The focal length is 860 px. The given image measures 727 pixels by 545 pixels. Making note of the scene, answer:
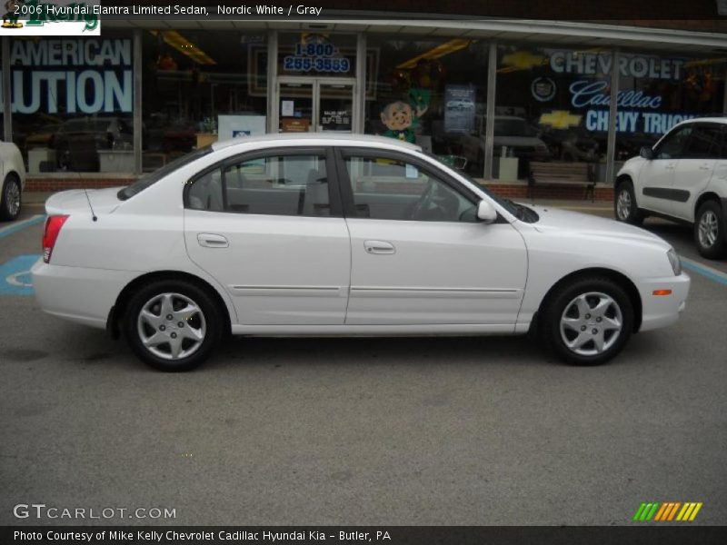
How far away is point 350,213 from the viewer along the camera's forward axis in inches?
232

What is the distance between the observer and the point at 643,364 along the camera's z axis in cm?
633

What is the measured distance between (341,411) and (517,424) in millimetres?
1058

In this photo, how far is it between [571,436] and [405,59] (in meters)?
12.0

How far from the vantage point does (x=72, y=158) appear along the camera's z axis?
51.4ft

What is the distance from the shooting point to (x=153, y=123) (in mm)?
15688

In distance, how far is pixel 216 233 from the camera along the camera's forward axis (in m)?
5.71

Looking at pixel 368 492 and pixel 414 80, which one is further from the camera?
pixel 414 80

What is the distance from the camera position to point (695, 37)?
15.6 m

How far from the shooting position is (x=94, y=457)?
4.48m

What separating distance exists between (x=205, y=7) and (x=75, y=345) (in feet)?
31.2

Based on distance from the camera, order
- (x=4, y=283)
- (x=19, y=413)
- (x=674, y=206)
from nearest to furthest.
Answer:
(x=19, y=413)
(x=4, y=283)
(x=674, y=206)

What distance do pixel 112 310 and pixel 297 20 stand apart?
9.96m

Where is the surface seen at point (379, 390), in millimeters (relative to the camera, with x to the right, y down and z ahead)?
(104, 772, 5656)

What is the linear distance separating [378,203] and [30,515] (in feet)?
10.0

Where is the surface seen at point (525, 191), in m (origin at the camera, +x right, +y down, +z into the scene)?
(3.05, -1.53, 16.22)

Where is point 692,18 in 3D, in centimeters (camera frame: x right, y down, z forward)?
(604, -465, 1579)

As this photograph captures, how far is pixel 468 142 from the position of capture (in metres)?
16.2

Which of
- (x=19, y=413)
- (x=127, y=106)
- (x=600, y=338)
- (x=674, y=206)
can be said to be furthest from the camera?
(x=127, y=106)

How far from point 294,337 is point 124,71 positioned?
35.2 feet

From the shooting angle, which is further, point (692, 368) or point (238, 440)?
point (692, 368)

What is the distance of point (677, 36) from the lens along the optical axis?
15.5 meters
